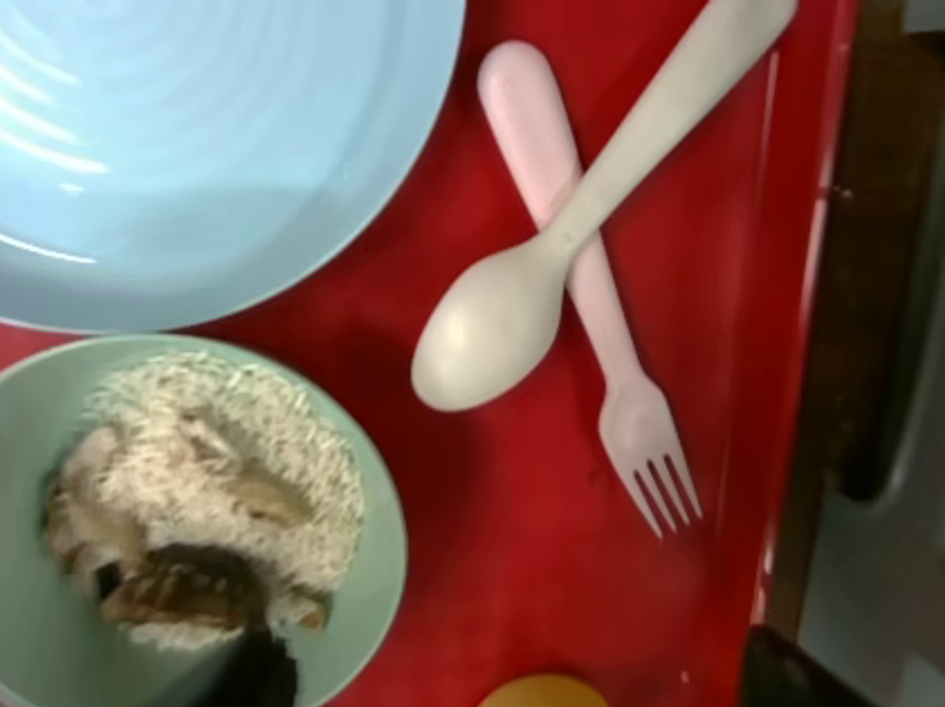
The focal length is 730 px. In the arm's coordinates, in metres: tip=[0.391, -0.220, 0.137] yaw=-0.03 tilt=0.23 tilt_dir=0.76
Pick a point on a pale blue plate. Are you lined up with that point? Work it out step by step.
Pale blue plate: at (93, 164)
Where the gripper would land: (444, 408)
Gap right in the image ≈ -0.091 m
Gap up in the image ≈ 0.064 m
Image right, in the arm's axes = (cos(yaw), sin(yaw)) = (cos(-0.03), sin(-0.03)) = (1.000, -0.030)
Image up, in the arm's axes = (-sin(yaw), cos(yaw)) = (0.030, 1.000)
Move = gap right × image right + gap up × image up = -0.091 × (1.000, -0.030) + 0.064 × (0.030, 1.000) = (-0.089, 0.067) m
Target = tip + move = (0.391, -0.220) + (-0.089, 0.067) = (0.302, -0.153) m
Distance to move = √((-0.089)² + 0.067²) = 0.111 m
Lined up (within 0.02 m)? 0.111 ≥ 0.02, so no
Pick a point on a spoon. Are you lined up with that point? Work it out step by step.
Spoon: at (492, 326)
Where the gripper would land: (444, 408)
Gap right in the image ≈ 0.013 m
Gap up in the image ≈ 0.023 m
Image right, in the arm's axes = (cos(yaw), sin(yaw)) = (cos(-0.03), sin(-0.03)) = (1.000, -0.030)
Image up, in the arm's axes = (-sin(yaw), cos(yaw)) = (0.030, 1.000)
Move = gap right × image right + gap up × image up = 0.013 × (1.000, -0.030) + 0.023 × (0.030, 1.000) = (0.014, 0.023) m
Target = tip + move = (0.391, -0.220) + (0.014, 0.023) = (0.405, -0.197) m
Distance to move = √(0.014² + 0.023²) = 0.027 m
Lined up (within 0.02 m)? 0.027 ≥ 0.02, so no
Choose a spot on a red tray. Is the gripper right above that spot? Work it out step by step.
Red tray: at (551, 591)
Where the gripper would land: (444, 408)
Gap right in the image ≈ 0.038 m
Gap up in the image ≈ -0.078 m
Image right, in the arm's axes = (cos(yaw), sin(yaw)) = (cos(-0.03), sin(-0.03)) = (1.000, -0.030)
Image up, in the arm's axes = (-sin(yaw), cos(yaw)) = (0.030, 1.000)
Move = gap right × image right + gap up × image up = 0.038 × (1.000, -0.030) + (-0.078) × (0.030, 1.000) = (0.036, -0.079) m
Target = tip + move = (0.391, -0.220) + (0.036, -0.079) = (0.427, -0.299) m
Distance to move = √(0.036² + (-0.079)²) = 0.087 m
Lined up (within 0.02 m)? 0.087 ≥ 0.02, so no
